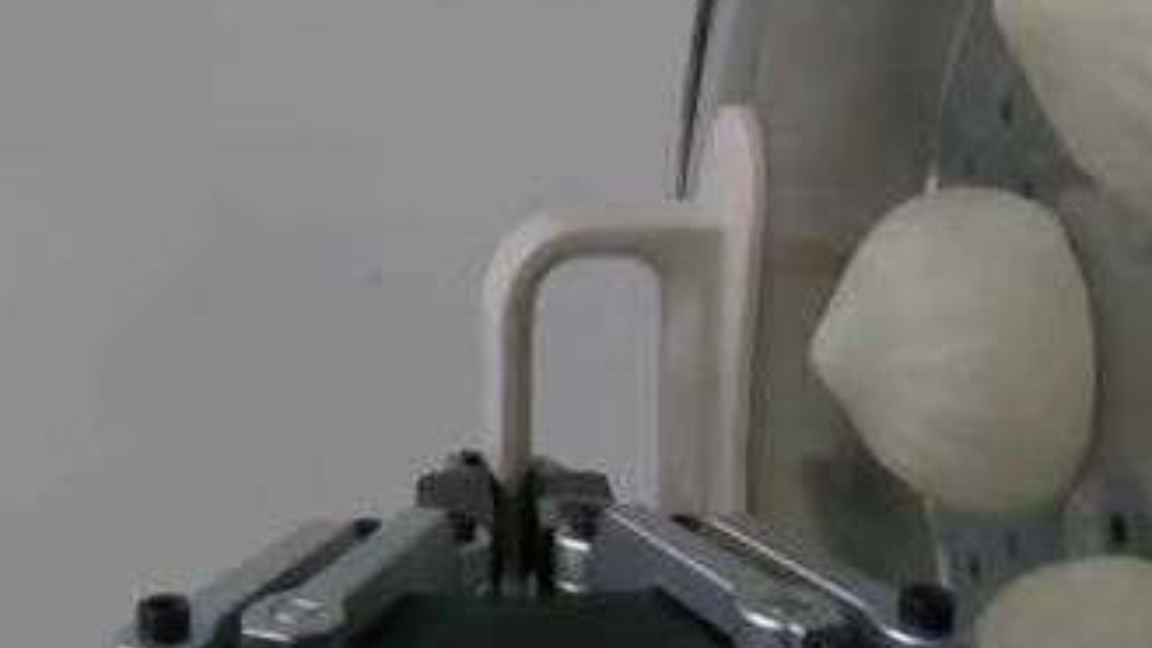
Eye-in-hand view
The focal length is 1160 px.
### gripper aperture needed for the baozi at pixel <954, 331>? Give it in m. Return JSON.
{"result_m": 0.066}

